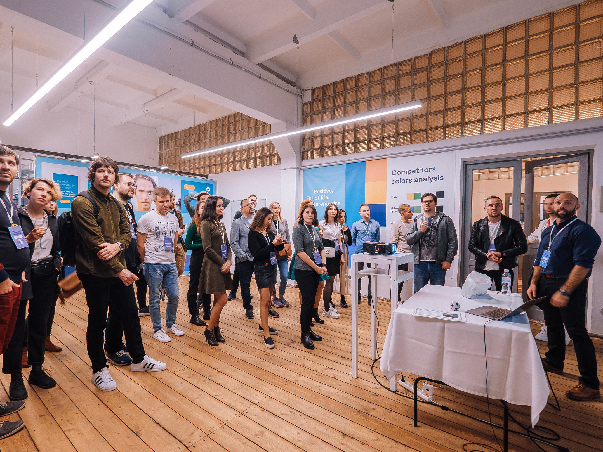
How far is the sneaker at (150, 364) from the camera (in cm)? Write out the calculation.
Edges: (130, 364), (165, 364)
Actual size across the line of sight ≈ 32.9 cm
Size in the image = 165 - 130 = 35 px
Focal length ≈ 300 px
Depth = focal length * actual size / size in the image = 300 * 32.9 / 35 = 282.0 cm
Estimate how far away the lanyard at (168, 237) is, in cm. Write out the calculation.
Edges: (167, 219), (169, 251)
Actual size across the line of sight ≈ 36.0 cm
Size in the image = sqrt((169 - 167)^2 + (251 - 219)^2) = 32 px
Depth = focal length * actual size / size in the image = 300 * 36.0 / 32 = 337.5 cm
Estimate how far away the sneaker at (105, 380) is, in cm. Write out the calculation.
Edges: (100, 369), (112, 390)
Actual size across the line of sight ≈ 20.2 cm
Size in the image = sqrt((112 - 100)^2 + (390 - 369)^2) = 24 px
Depth = focal length * actual size / size in the image = 300 * 20.2 / 24 = 252.5 cm
